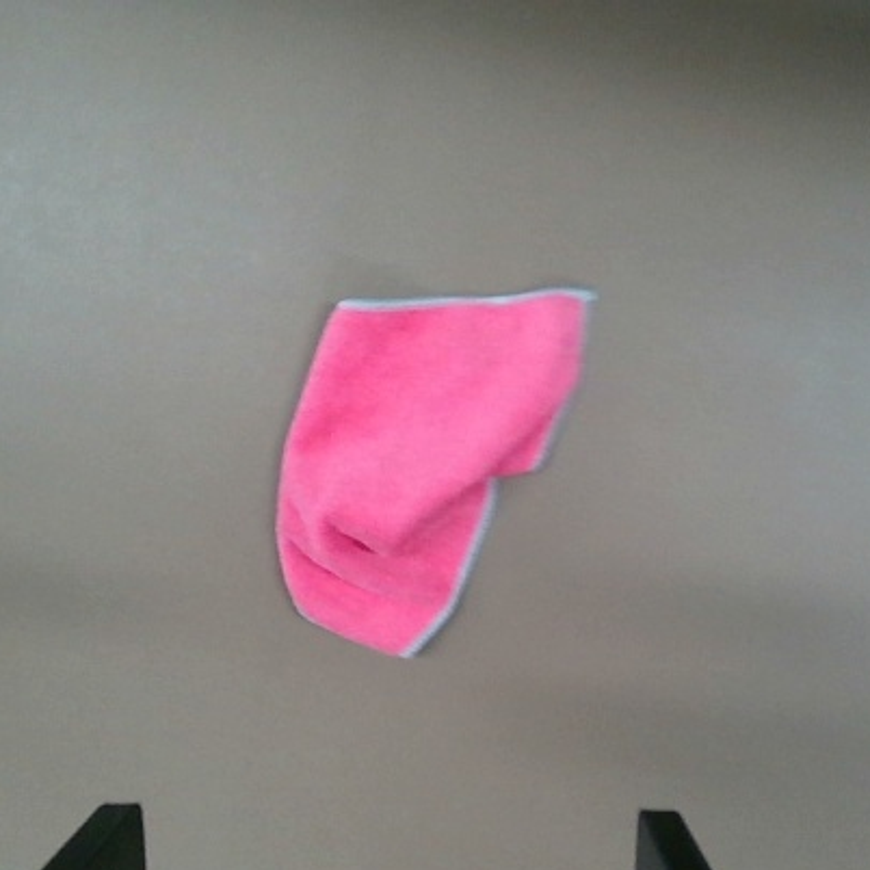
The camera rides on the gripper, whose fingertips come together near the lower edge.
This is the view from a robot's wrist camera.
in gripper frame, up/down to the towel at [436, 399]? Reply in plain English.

Target offset 3.7 in up.

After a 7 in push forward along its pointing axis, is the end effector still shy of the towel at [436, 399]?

Yes.

